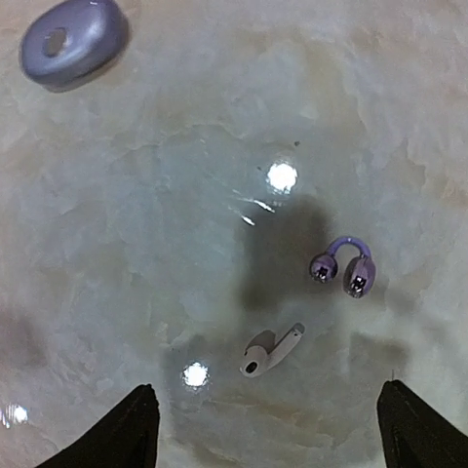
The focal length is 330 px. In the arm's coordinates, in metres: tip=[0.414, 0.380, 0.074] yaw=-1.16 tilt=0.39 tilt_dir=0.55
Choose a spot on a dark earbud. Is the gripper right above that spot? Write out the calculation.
Dark earbud: pixel (359, 275)
Going straight down, the gripper lands at: (274, 336)
Offset right in the picture ≈ 0.037 m
Offset up in the picture ≈ 0.032 m
Picture right, in the arm's axes = (cos(yaw), sin(yaw)) = (cos(-1.16), sin(-1.16)) = (0.399, -0.917)
Picture up, in the arm's axes = (-sin(yaw), cos(yaw)) = (0.917, 0.399)
Move = offset right × picture right + offset up × picture up = 0.037 × (0.399, -0.917) + 0.032 × (0.917, 0.399) = (0.044, -0.021) m
Goal = tip + move = (0.414, 0.380) + (0.044, -0.021) = (0.458, 0.359) m
Length of the move = √(0.044² + (-0.021)²) = 0.049 m
Lined up (within 0.02 m)? 0.049 ≥ 0.02, so no
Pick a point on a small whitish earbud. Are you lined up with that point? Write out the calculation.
Small whitish earbud: pixel (257, 361)
Going straight down, the gripper lands at: (274, 336)
Offset right in the picture ≈ -0.009 m
Offset up in the picture ≈ -0.013 m
Picture right, in the arm's axes = (cos(yaw), sin(yaw)) = (cos(-1.16), sin(-1.16)) = (0.399, -0.917)
Picture up, in the arm's axes = (-sin(yaw), cos(yaw)) = (0.917, 0.399)
Move = offset right × picture right + offset up × picture up = -0.009 × (0.399, -0.917) + (-0.013) × (0.917, 0.399) = (-0.016, 0.003) m
Goal = tip + move = (0.414, 0.380) + (-0.016, 0.003) = (0.398, 0.383) m
Length of the move = √((-0.016)² + 0.003²) = 0.016 m
Lined up (within 0.02 m)? 0.016 < 0.02, so yes
